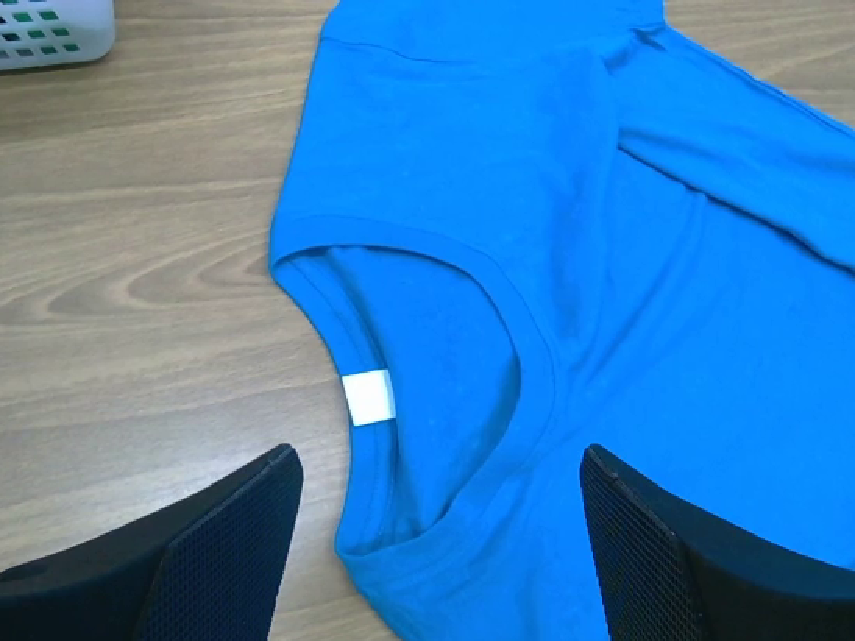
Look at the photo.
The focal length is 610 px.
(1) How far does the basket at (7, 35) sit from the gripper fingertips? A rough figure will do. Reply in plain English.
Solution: Straight-line range from the fingertips to the basket at (7, 35): 30 centimetres.
